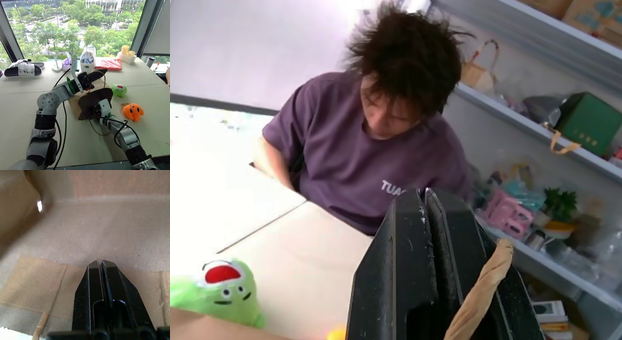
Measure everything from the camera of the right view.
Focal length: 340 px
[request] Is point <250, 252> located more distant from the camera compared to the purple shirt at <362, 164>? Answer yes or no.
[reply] no
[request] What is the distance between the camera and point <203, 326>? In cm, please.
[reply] Estimated at 24.9 centimetres.
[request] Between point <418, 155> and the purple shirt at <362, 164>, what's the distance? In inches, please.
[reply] The distance is about 5.7 inches.
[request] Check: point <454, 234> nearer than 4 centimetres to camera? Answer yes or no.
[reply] no
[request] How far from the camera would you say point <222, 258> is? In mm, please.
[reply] Point <222, 258> sits about 315 millimetres away.
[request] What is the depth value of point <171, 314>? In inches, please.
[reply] 9.6 inches from the camera.
